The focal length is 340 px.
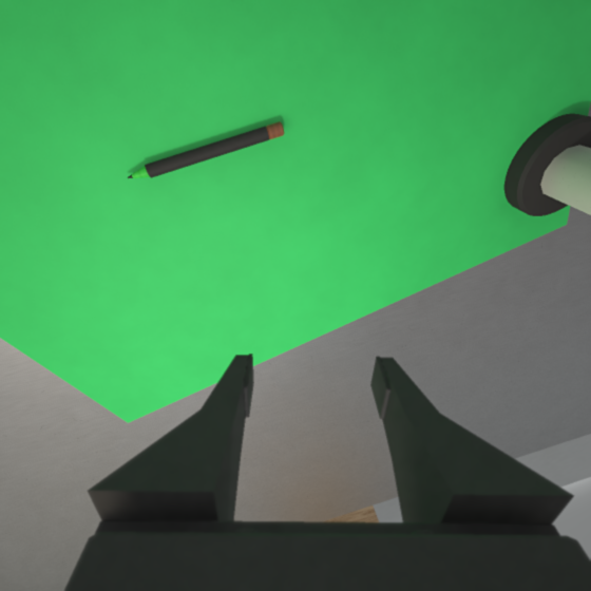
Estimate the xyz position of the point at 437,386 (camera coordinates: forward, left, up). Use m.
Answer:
(0.528, -0.224, -0.144)

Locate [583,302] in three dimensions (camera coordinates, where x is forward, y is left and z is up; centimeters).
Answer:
(48.2, -41.4, -1.0)

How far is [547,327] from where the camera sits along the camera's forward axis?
1.640ft

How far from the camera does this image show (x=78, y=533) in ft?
1.776

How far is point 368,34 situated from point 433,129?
0.296 ft

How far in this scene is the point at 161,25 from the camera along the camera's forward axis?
0.200 m

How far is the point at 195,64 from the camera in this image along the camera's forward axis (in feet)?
0.705

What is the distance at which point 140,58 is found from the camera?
0.207 m

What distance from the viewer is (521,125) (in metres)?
0.293

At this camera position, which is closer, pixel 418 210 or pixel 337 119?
pixel 337 119

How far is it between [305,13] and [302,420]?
1.514 ft

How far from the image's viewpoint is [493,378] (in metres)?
0.554

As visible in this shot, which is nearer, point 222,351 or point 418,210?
point 418,210

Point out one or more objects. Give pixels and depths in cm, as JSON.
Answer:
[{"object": "pen", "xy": [210, 151], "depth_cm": 23.8}]

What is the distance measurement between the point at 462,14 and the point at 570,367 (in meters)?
0.613

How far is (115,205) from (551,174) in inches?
14.50

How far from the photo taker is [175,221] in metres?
0.272

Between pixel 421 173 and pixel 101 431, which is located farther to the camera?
pixel 101 431
